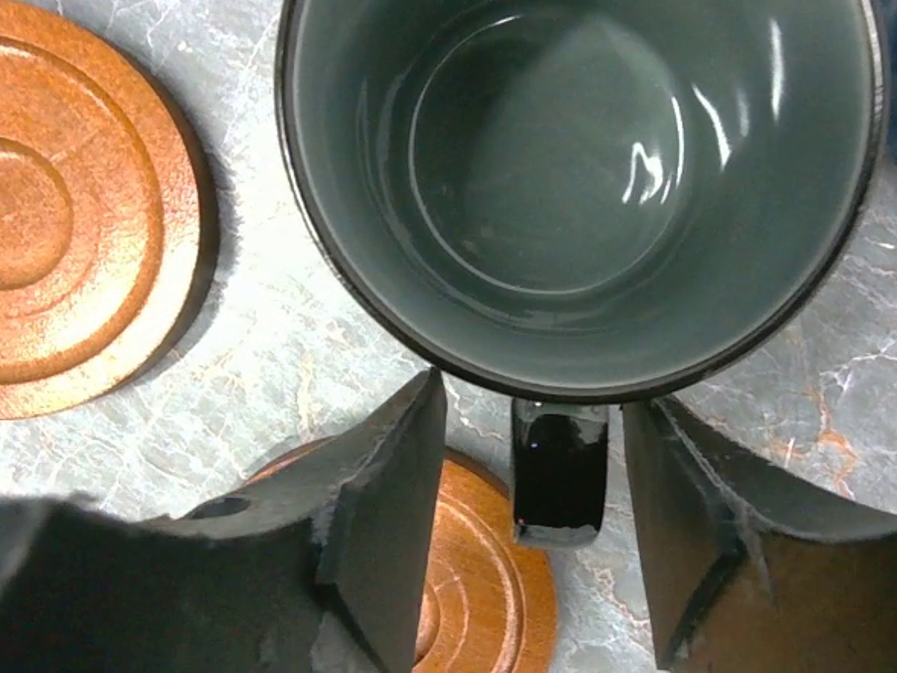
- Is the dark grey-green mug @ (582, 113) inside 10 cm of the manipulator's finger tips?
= Yes.
